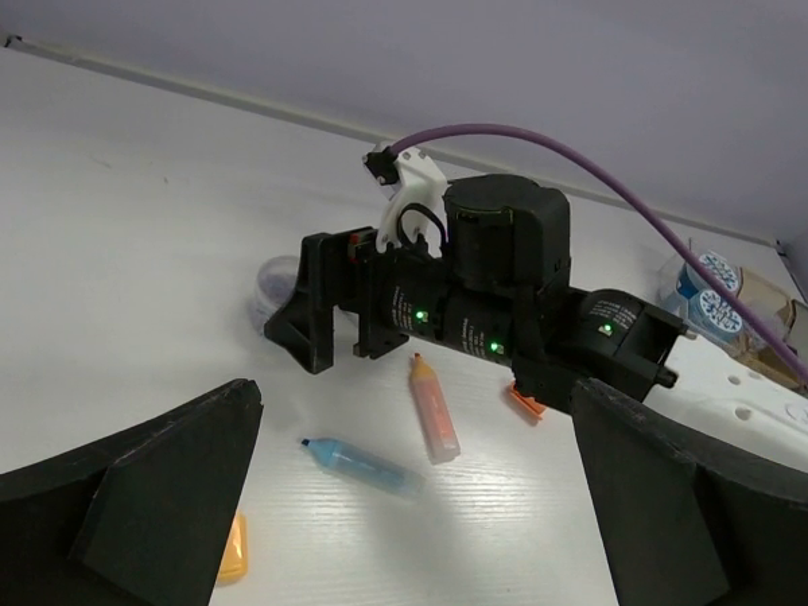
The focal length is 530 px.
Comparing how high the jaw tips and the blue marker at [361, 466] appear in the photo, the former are higher.
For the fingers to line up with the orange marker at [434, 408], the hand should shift 0.6 centimetres to the right.
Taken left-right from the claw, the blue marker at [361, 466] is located 5.1 centimetres to the left.
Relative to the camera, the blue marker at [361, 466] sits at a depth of 40.8 centimetres.
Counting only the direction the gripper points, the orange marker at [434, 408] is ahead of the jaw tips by 15.5 centimetres.
